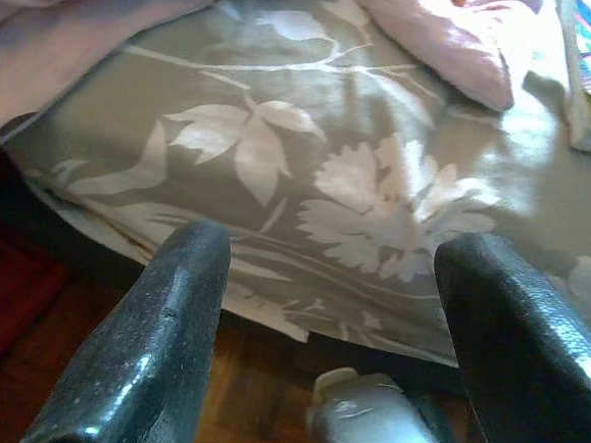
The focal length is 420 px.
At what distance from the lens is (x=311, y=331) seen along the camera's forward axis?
37.5cm

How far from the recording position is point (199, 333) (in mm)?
73

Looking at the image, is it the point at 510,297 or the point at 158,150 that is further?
the point at 158,150

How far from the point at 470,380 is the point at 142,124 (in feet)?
0.663

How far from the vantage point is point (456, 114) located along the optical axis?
21.6 centimetres

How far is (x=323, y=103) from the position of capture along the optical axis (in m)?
0.214

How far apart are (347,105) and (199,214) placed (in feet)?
0.381

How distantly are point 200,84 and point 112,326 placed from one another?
0.181 metres

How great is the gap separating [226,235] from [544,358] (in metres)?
0.069

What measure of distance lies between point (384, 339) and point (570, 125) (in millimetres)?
215

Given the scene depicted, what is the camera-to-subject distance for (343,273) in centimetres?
27.1

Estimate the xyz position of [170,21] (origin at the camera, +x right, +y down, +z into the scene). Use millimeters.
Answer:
(-65, -104, 218)

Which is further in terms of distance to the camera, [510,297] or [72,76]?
[72,76]

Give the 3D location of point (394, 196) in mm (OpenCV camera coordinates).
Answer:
(52, -13, 215)

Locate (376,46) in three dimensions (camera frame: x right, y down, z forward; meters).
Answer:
(0.043, -0.092, 0.219)

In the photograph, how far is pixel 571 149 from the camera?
209 mm

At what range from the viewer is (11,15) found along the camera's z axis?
0.670ft

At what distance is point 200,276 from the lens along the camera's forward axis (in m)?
0.075

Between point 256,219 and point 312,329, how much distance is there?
0.519 feet

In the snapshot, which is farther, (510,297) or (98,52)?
(98,52)

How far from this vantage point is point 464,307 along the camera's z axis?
86 mm
